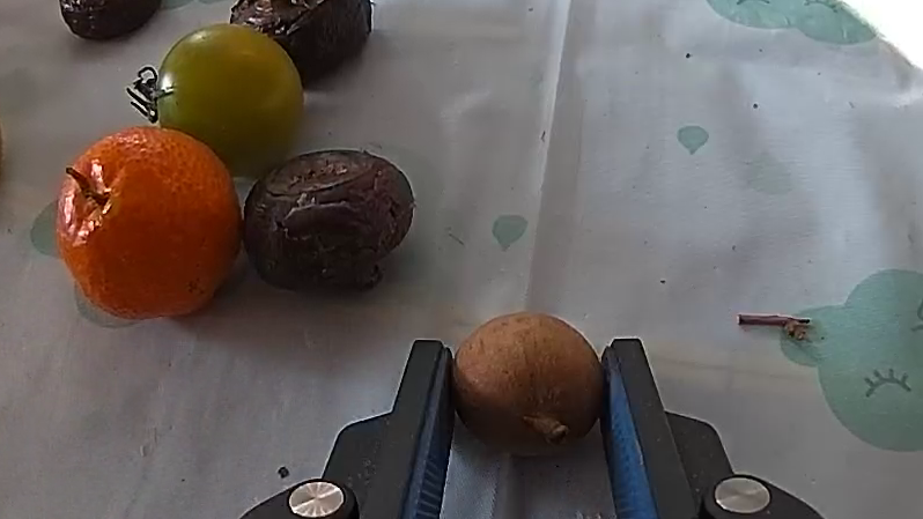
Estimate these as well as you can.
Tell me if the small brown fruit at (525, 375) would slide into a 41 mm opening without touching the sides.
Yes
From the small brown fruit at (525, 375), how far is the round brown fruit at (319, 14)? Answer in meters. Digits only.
0.109
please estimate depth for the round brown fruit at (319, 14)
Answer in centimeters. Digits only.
17.2
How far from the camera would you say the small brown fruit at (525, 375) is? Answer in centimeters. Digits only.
10.8
